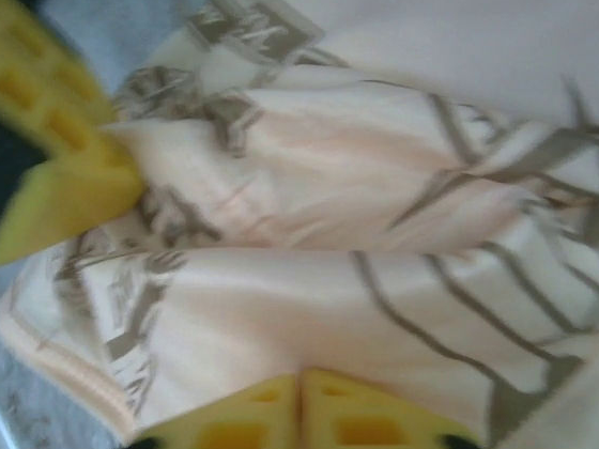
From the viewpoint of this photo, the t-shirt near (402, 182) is 0.094 meters away.
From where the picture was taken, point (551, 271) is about 0.078 meters away.
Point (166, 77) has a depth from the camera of 0.159 meters.
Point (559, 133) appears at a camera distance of 0.090 meters.
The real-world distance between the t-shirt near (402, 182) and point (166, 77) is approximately 0.109 meters.
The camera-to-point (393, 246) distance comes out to 0.094 meters.
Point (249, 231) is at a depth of 0.101 meters.
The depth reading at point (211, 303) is 0.088 meters.
